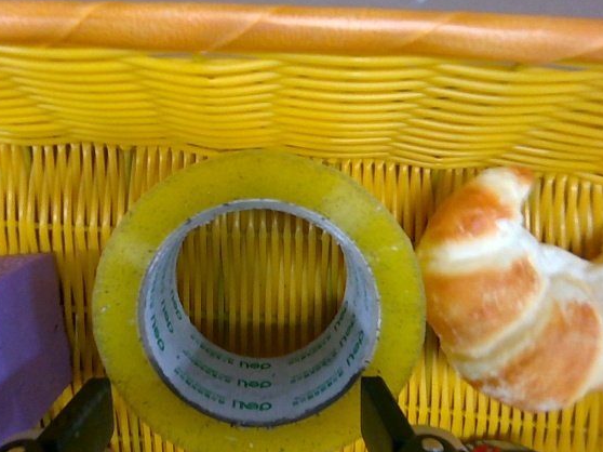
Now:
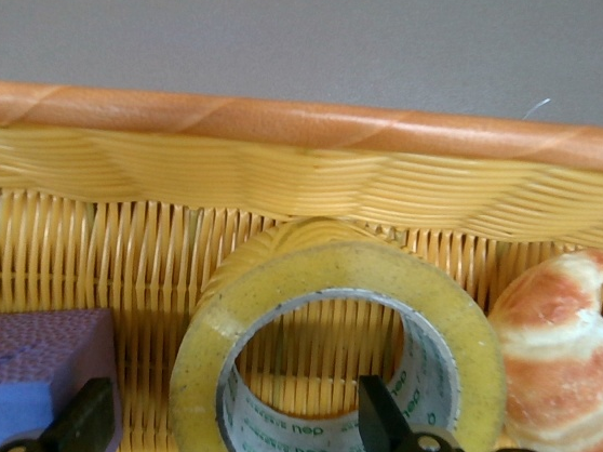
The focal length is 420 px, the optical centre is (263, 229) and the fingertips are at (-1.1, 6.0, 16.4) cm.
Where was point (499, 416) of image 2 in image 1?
[421, 323]
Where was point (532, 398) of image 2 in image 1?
[457, 314]
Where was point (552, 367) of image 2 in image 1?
[473, 278]
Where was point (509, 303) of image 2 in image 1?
[435, 222]
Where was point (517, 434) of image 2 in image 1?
[452, 357]
